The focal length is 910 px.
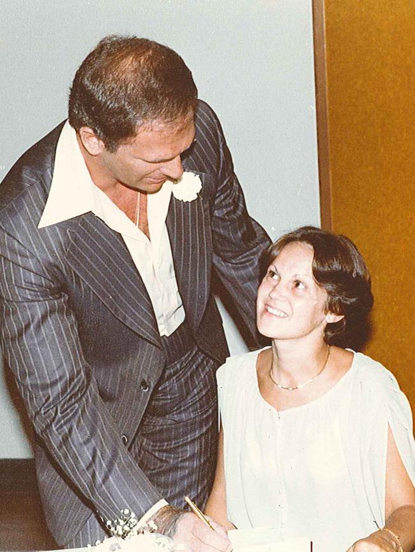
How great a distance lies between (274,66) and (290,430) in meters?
1.92

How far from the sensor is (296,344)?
259cm

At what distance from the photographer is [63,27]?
4.05 meters

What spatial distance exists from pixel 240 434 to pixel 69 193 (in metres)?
0.91

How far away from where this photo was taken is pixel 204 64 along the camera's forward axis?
4031 mm

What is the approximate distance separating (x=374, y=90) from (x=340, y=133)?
24cm

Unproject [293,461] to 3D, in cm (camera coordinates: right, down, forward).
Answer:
(24, 52, 258)

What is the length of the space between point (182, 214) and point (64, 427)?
2.27 ft

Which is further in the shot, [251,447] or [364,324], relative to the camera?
[364,324]

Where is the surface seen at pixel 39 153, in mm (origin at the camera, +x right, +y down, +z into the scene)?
(-440, -320, 2389)

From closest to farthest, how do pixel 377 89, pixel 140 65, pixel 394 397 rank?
pixel 140 65 < pixel 394 397 < pixel 377 89

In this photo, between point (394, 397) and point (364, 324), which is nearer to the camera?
point (394, 397)

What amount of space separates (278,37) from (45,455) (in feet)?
7.09

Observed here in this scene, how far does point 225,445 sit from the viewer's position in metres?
2.73

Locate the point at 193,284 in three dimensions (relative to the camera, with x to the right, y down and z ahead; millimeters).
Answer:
(-40, 26, 2650)

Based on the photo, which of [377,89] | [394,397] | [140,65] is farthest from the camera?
[377,89]

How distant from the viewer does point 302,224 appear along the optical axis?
164 inches

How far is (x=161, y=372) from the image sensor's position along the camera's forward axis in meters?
2.61

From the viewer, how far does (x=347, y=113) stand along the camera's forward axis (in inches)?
152

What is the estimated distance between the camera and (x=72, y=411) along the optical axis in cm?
234

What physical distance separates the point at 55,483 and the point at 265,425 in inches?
24.7

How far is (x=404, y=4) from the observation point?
3.64m
